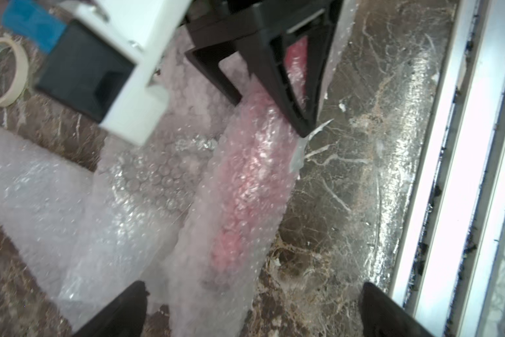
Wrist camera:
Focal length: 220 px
Prompt: Still short of the pink-red wine bottle at pixel (244, 190) after the jaws advance 3.4 cm straight ahead? Yes or no?
Response: yes

Prompt: Which horizontal and vertical shift centers the end effector on the pink-red wine bottle at pixel (244, 190)? Use cm.
Response: left by 0.5 cm and up by 0.9 cm

